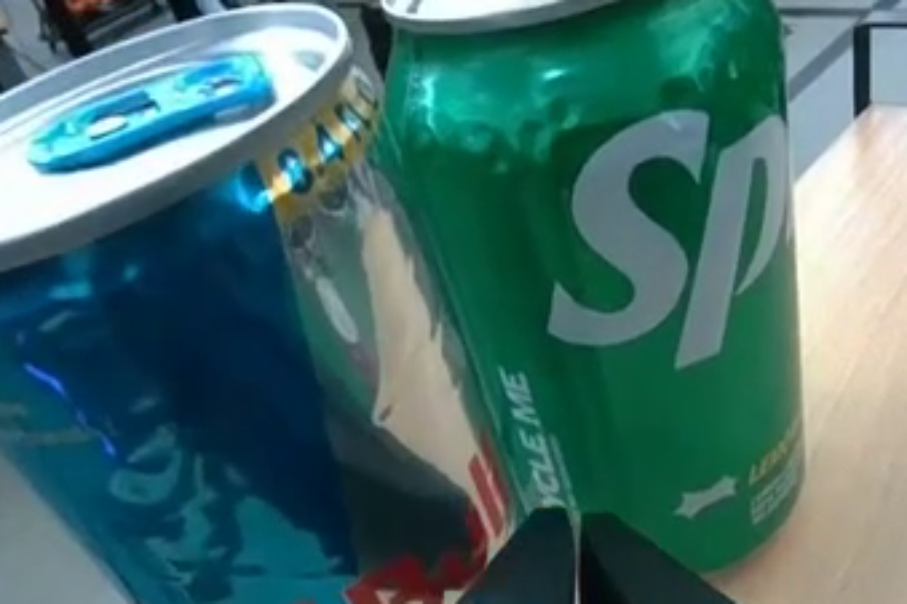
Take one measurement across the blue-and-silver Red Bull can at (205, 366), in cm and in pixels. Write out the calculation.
Real size: about 4.5 cm
Opposite edges: (43, 497), (400, 211)
Size in pixels = sqrt((400 - 43)^2 + (497 - 211)^2) = 457 px
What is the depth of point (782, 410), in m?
0.163
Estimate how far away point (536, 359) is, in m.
0.144
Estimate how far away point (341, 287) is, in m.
0.082
